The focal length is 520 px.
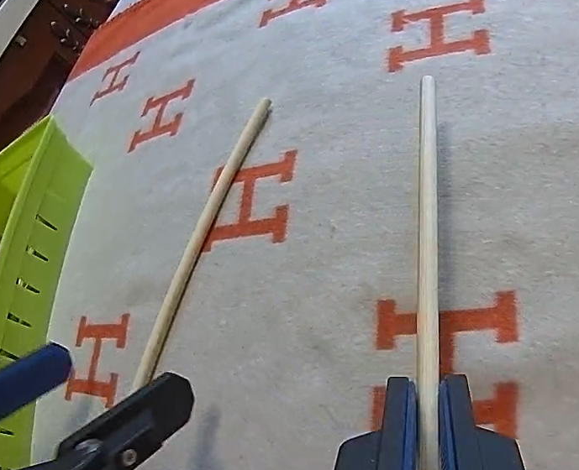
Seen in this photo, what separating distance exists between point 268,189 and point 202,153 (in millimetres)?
61

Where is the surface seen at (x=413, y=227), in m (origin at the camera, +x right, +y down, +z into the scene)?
(0.043, -0.003, 0.173)

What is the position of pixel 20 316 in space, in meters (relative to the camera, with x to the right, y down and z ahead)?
(-0.160, 0.043, 0.269)

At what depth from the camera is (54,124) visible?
0.307 meters

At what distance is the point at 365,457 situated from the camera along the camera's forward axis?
0.086 metres

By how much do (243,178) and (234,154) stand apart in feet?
0.047

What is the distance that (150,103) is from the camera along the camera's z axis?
1.079 feet

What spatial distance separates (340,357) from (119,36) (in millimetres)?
400

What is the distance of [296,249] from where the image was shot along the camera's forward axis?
198 millimetres

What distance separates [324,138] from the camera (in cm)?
21.9

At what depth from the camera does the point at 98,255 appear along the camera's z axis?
0.921 feet

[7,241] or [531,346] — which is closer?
[531,346]

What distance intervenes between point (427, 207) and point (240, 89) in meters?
0.159

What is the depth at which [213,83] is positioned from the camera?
29.5cm

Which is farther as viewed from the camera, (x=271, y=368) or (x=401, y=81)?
(x=401, y=81)

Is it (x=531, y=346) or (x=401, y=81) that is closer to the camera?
(x=531, y=346)

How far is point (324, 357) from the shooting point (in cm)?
17.0
